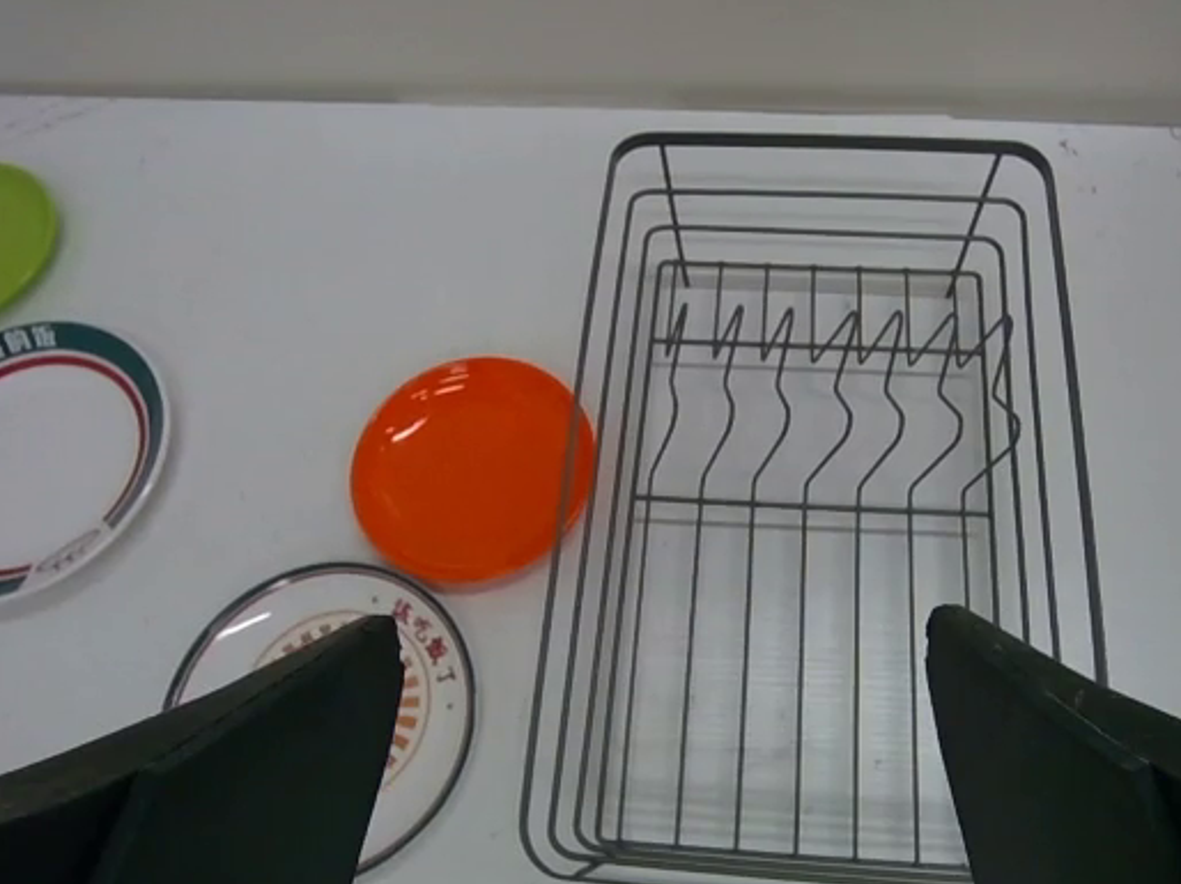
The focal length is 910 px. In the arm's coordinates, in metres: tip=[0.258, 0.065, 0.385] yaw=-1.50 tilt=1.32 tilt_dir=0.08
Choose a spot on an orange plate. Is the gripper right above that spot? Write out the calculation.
Orange plate: pixel (462, 453)
Spot straight below the gripper: (726, 846)
Error right in the picture ≈ -0.159 m
Error up in the picture ≈ 0.232 m
Picture right, in the arm's axes = (cos(yaw), sin(yaw)) = (cos(-1.50), sin(-1.50)) = (0.071, -0.997)
Picture up, in the arm's axes = (-sin(yaw), cos(yaw)) = (0.997, 0.071)
Move = error right × picture right + error up × picture up = -0.159 × (0.071, -0.997) + 0.232 × (0.997, 0.071) = (0.220, 0.175) m
Goal = tip + move = (0.258, 0.065) + (0.220, 0.175) = (0.478, 0.240) m
Length of the move = √(0.220² + 0.175²) = 0.281 m
Lined up (within 0.02 m)? 0.281 ≥ 0.02, so no
